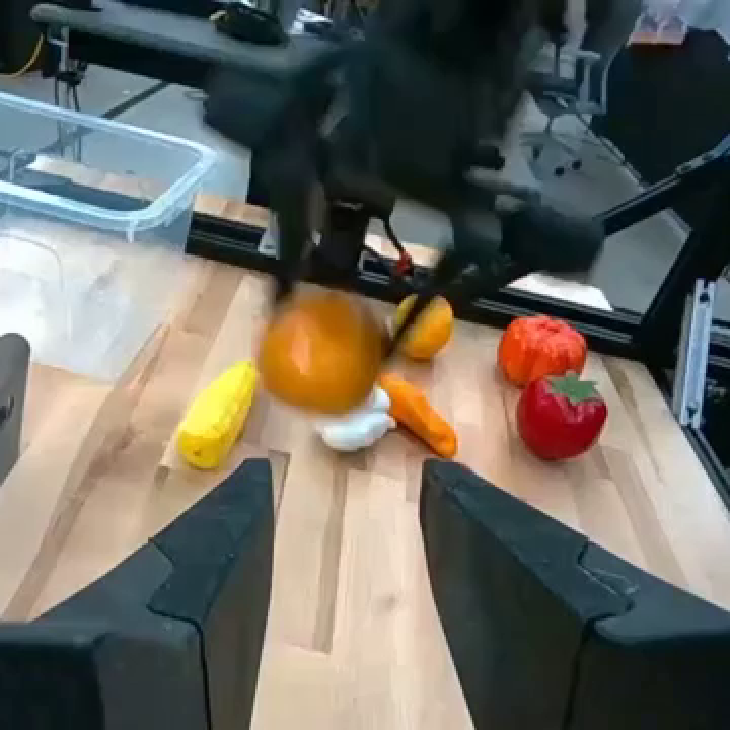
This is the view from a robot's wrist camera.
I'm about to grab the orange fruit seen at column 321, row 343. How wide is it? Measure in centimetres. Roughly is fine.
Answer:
roughly 5 cm
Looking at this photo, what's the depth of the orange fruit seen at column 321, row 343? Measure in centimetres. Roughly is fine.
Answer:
roughly 29 cm
